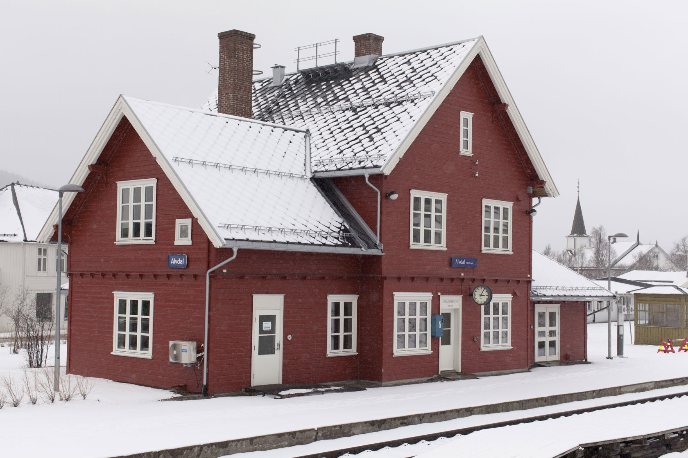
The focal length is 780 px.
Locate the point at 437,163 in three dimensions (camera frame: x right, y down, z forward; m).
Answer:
(2.54, -1.78, 21.20)

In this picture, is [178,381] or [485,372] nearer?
[178,381]

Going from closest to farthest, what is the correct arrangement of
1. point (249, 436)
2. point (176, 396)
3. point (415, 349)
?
1. point (249, 436)
2. point (176, 396)
3. point (415, 349)

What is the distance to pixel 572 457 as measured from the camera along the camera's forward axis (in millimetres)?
13602

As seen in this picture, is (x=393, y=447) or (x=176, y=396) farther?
(x=176, y=396)

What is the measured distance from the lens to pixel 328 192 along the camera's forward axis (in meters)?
20.8

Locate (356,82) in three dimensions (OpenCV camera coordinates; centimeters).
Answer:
(37, -455, 2406)

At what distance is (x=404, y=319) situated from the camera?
66.6ft

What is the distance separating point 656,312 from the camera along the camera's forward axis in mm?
37469

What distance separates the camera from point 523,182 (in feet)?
79.2

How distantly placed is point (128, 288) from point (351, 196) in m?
6.13

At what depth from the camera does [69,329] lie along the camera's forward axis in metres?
20.6

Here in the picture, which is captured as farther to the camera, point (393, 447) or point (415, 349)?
point (415, 349)

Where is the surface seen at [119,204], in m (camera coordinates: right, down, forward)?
(-5.57, -0.61, 19.30)

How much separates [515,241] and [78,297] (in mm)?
12798

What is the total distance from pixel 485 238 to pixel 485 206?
3.04 feet

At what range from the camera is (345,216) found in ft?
65.8

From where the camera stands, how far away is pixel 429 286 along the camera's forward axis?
20.9 metres

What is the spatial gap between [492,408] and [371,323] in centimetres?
442

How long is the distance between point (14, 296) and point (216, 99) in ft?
69.2

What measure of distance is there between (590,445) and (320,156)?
35.2ft

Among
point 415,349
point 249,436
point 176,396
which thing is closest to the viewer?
point 249,436

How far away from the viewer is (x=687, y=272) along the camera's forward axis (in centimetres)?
4903
